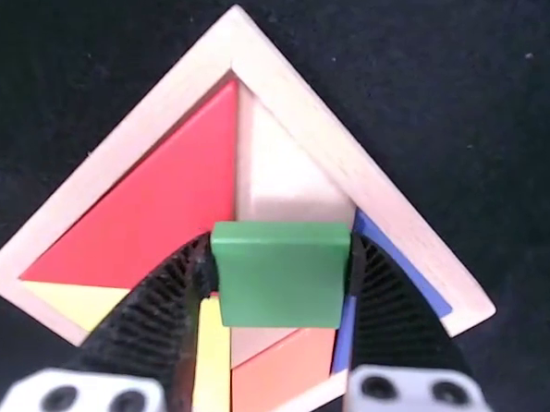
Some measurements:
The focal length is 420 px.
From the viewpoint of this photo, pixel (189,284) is 106 mm away.
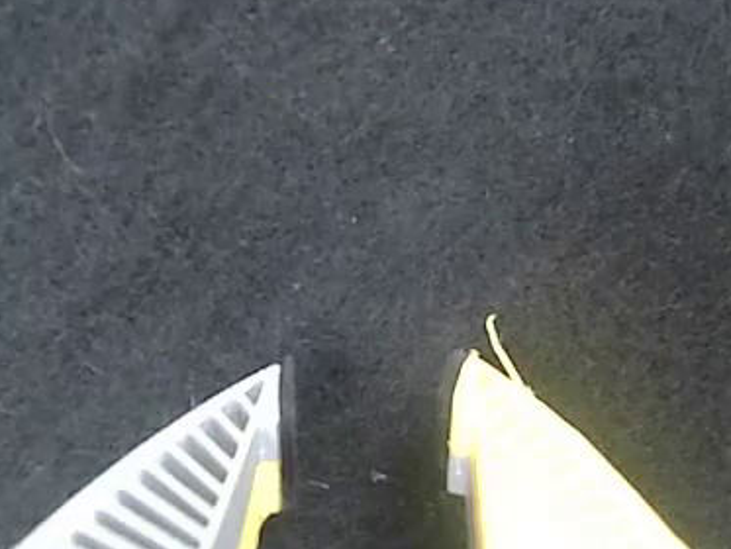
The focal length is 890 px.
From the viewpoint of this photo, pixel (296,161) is 126 mm away.
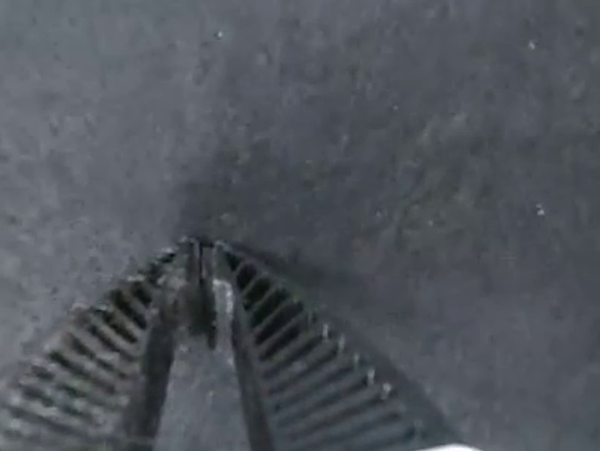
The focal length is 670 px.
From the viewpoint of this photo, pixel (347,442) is 87 mm away.
